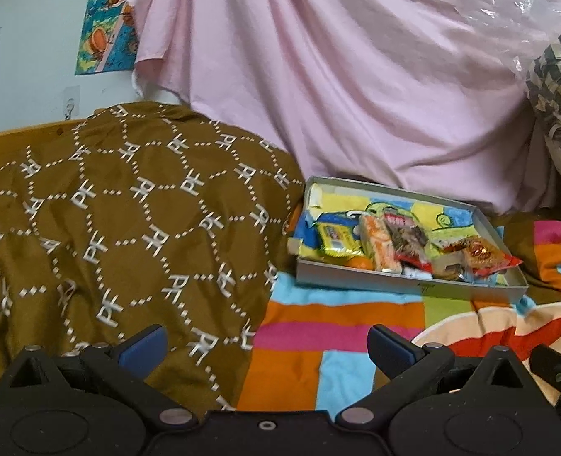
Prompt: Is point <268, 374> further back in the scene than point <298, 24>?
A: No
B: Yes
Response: A

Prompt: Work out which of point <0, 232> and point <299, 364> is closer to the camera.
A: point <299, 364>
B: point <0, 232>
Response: B

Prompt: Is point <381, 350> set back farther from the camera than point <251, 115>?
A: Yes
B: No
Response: B

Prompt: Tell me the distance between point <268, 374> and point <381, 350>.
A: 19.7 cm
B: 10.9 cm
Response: A

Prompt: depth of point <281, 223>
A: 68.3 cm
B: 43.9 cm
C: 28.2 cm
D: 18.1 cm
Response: B

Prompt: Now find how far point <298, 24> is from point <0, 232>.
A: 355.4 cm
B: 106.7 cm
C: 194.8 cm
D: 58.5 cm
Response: D

